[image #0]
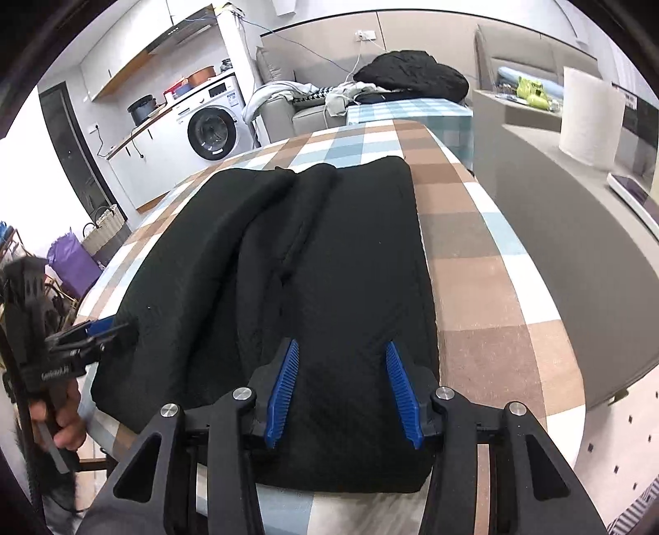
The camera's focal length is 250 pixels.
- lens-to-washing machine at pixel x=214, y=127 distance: 1.76 meters
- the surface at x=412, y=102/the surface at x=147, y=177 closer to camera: the surface at x=412, y=102
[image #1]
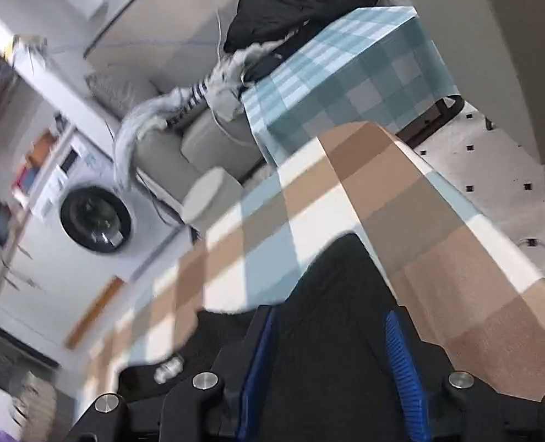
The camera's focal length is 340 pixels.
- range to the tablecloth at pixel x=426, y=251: 0.22 meters
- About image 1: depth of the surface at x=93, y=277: 2.32 meters
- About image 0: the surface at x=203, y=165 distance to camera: 2.02 meters
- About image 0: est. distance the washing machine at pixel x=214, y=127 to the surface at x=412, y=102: 1.70 meters
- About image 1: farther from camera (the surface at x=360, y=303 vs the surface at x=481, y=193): the surface at x=481, y=193
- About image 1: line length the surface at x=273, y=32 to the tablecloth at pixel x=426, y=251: 1.44 meters
